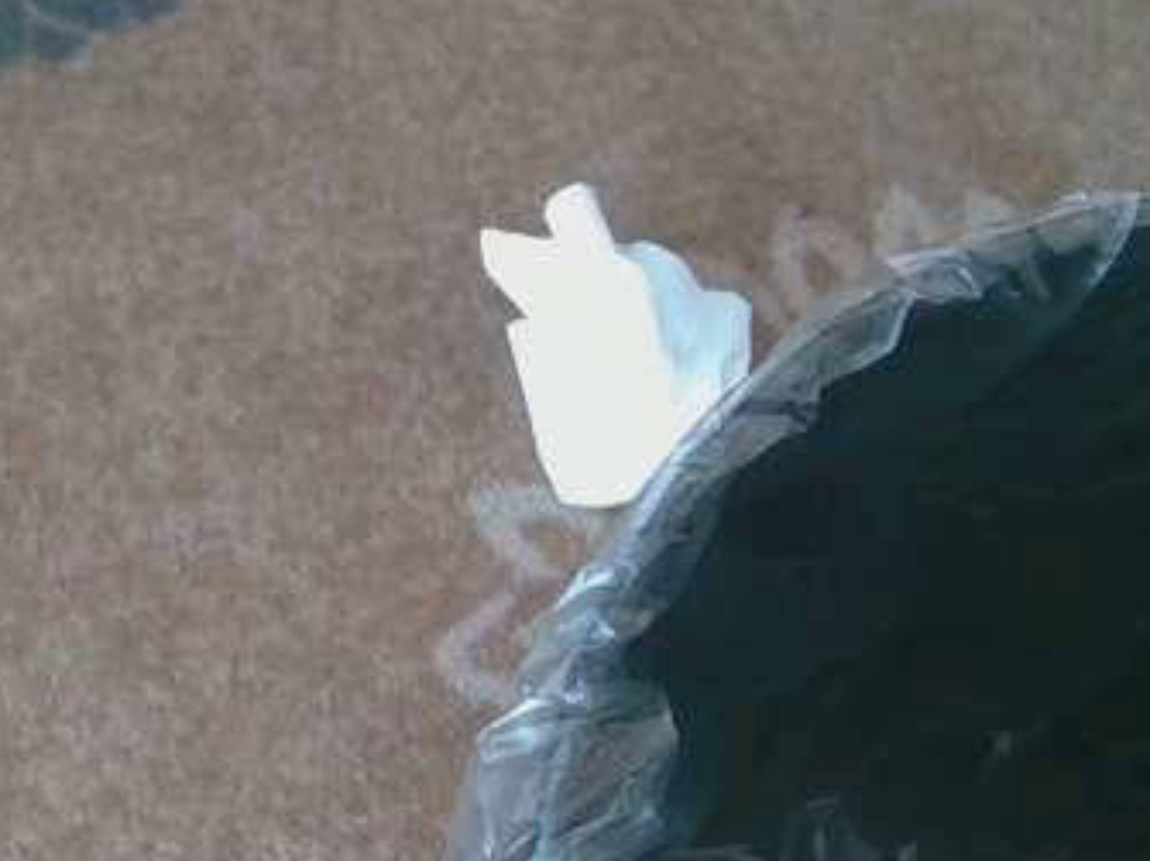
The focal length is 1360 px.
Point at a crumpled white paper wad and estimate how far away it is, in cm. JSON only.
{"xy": [612, 348], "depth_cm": 48.4}
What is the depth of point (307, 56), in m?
0.56
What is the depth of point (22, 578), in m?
0.48
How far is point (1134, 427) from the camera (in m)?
0.23
